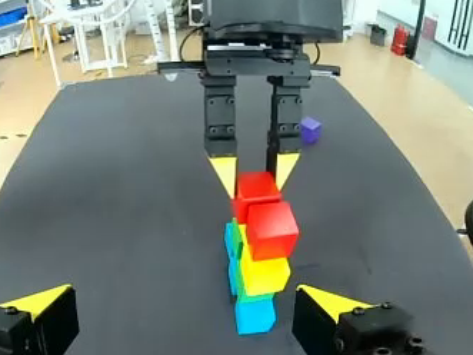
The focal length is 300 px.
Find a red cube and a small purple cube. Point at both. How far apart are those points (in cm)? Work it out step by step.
Red cube: pixel (270, 224), depth ≈ 20.3 cm
Small purple cube: pixel (309, 123), depth ≈ 46.5 cm
Offset across the image ≈ 18.4 cm
Depth offset = 46.5 - 20.3 = 26.2 cm
Straight-line distance = √(offset across the image² + depth offset²) = √(18.4² + 26.2²) = 32.0 cm
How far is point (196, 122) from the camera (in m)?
0.519
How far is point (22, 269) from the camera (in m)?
0.303
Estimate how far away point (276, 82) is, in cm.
21.1
